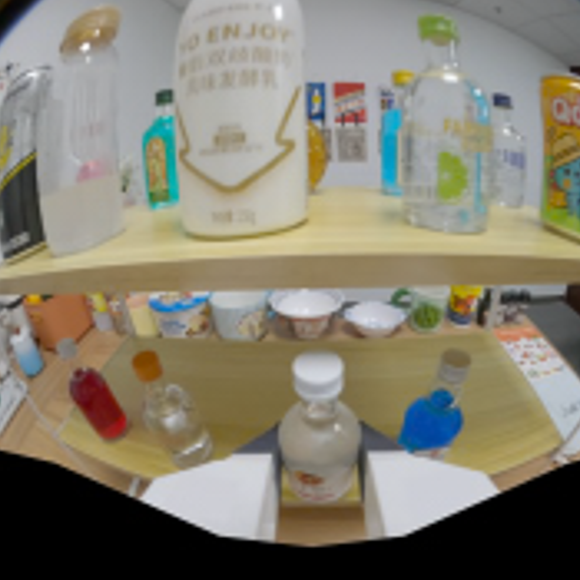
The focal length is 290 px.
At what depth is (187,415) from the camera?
16.8 cm

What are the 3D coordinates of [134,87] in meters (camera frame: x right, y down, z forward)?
(-0.931, -1.154, 1.158)

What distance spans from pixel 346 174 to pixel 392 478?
6.196 ft

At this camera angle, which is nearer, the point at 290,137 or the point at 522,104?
the point at 290,137

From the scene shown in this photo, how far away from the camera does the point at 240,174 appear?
0.087m

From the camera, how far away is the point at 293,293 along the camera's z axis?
0.623 metres

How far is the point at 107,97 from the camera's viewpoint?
9.7cm

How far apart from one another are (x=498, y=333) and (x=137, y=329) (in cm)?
83.6

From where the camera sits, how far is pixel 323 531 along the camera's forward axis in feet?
0.787

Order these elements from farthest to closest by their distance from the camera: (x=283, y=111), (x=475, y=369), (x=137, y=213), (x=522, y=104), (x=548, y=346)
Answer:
(x=522, y=104) > (x=548, y=346) > (x=475, y=369) > (x=137, y=213) > (x=283, y=111)

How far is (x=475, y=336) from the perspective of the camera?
300 mm

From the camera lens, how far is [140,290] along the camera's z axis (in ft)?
0.296

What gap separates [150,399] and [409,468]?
0.153m

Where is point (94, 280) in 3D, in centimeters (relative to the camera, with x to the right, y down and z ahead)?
(-7.4, -0.3, 9.1)

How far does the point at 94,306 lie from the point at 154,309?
0.780ft

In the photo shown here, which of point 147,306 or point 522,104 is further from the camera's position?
point 522,104

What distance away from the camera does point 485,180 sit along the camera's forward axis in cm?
8.4

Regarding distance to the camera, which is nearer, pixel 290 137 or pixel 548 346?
pixel 290 137

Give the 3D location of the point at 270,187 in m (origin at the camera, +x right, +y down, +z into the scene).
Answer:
(-0.007, -0.034, 0.091)

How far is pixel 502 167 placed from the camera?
0.511ft

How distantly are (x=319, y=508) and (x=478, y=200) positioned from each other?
1.147 ft

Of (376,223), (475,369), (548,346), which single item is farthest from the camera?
(548,346)

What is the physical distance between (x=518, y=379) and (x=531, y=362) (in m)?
0.339
